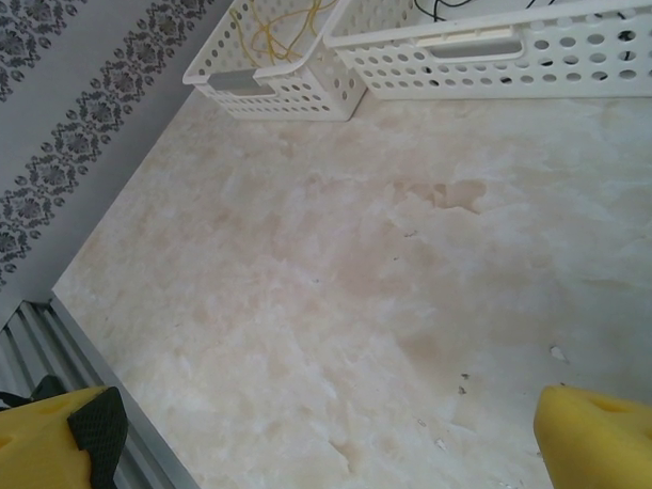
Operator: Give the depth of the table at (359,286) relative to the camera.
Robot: 12.3 in
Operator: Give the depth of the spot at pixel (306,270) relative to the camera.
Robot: 13.8 in
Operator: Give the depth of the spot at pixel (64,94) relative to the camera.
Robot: 23.8 in
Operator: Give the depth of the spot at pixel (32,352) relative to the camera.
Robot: 21.4 in
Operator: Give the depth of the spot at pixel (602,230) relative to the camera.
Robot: 9.5 in
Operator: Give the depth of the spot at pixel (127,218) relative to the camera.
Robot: 22.7 in
